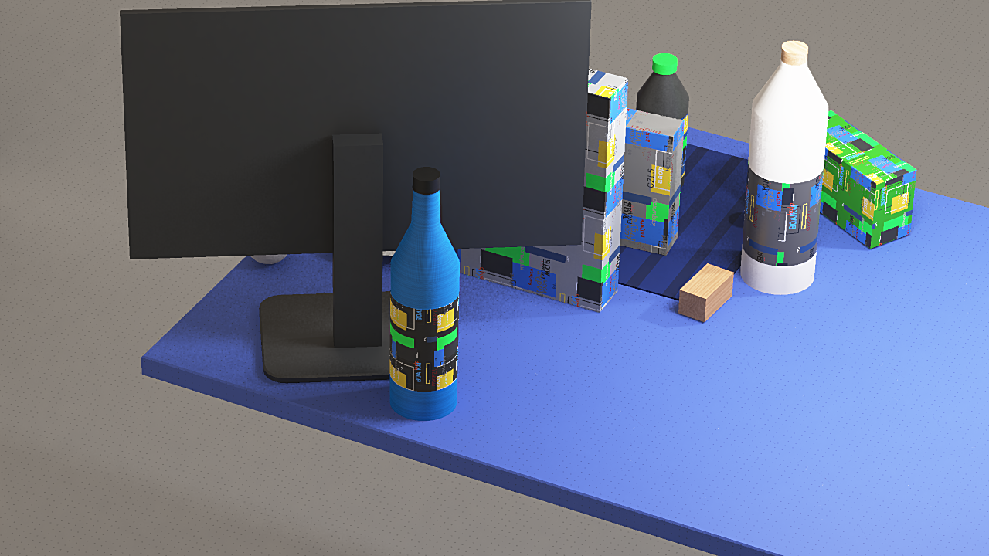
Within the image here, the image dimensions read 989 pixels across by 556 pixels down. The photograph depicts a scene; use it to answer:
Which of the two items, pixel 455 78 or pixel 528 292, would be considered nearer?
pixel 455 78

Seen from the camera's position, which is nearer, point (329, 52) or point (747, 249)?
point (329, 52)

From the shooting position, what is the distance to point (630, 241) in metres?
4.332

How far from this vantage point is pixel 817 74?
6.489 meters

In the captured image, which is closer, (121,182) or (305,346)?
(305,346)

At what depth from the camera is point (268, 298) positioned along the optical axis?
421.6 cm

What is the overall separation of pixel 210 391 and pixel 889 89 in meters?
2.600

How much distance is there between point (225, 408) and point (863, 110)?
1425mm

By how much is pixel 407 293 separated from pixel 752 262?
507mm

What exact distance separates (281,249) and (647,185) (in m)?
0.472

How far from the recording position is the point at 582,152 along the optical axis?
405.0 centimetres

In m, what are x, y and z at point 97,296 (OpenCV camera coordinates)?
(-0.642, 0.029, 5.842)

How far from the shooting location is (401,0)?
21.931 ft

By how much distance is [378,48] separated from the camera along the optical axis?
395.2 cm

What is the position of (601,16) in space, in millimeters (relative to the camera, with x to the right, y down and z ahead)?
(197, -481, 6650)

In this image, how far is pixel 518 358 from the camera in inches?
163.04

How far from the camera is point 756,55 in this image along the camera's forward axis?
654.0 cm
